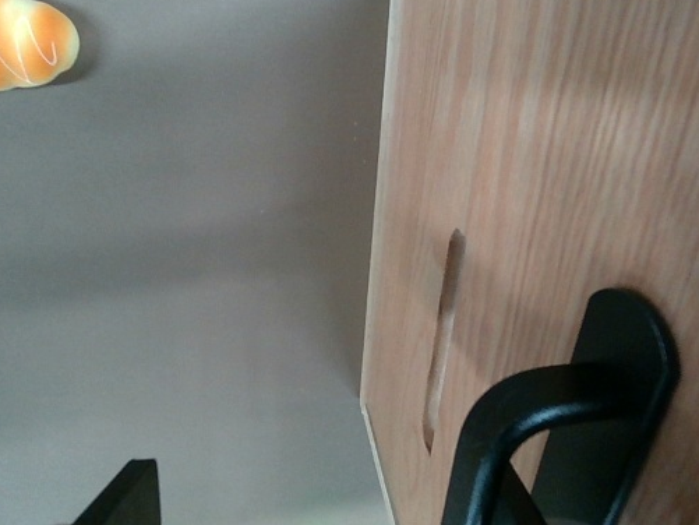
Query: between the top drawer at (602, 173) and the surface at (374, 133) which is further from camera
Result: the surface at (374, 133)
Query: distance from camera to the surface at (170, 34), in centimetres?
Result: about 30.8 centimetres
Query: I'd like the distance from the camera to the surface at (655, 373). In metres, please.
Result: about 0.111 metres
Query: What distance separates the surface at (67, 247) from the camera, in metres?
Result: about 0.354 metres
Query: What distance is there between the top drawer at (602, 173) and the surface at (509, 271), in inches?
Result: about 2.2 inches
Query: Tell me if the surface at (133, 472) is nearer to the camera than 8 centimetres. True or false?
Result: false
